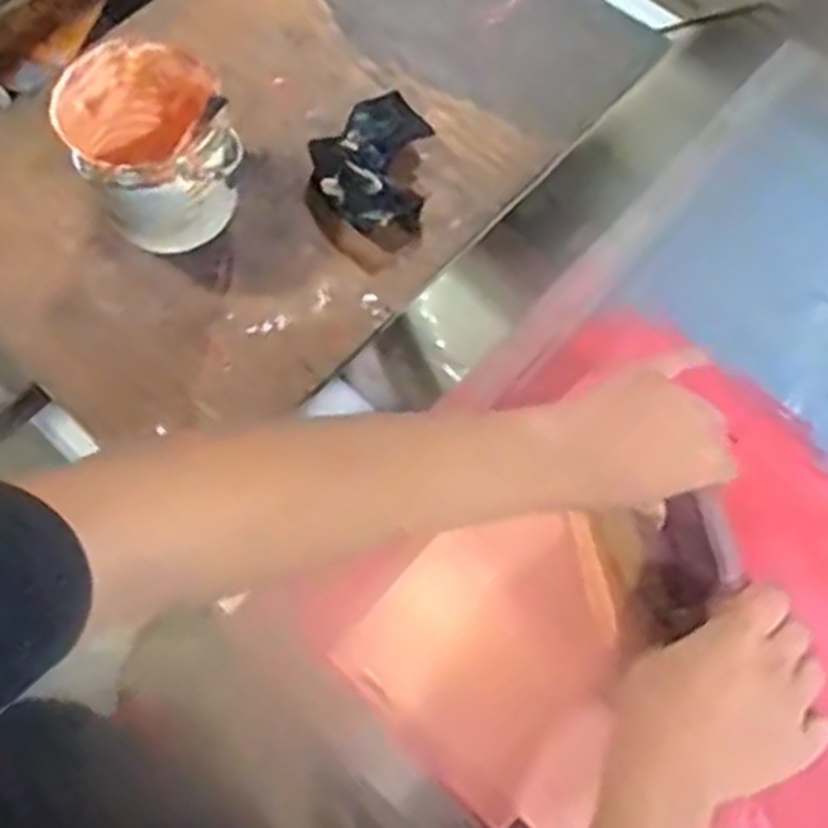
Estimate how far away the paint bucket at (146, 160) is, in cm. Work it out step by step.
Edges: (88, 50), (218, 237)
Physical size ~ 17.5 cm
Size in the image = sqrt((218 - 88)**2 + (237 - 50)**2) = 228 px
Focal length ~ 930 px
Distance from the camera = focal length * physical size / size in the image = 930 * 17.5 / 228 = 71.4 cm
